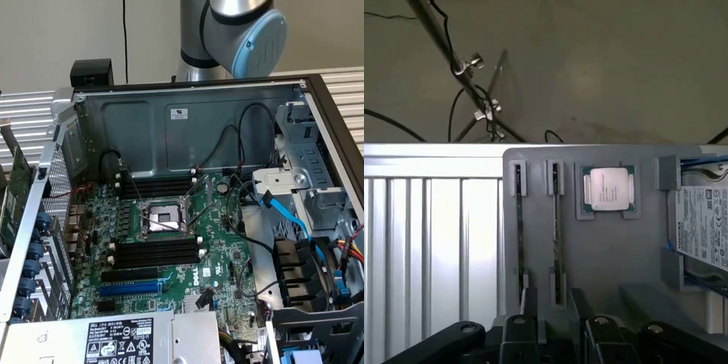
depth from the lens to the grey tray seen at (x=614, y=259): 31.1 cm
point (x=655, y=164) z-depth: 31.6 cm
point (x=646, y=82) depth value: 121.8 cm
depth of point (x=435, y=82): 115.2 cm
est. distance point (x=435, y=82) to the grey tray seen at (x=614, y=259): 108.7 cm
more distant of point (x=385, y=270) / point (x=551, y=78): point (x=551, y=78)
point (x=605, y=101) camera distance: 120.5 cm
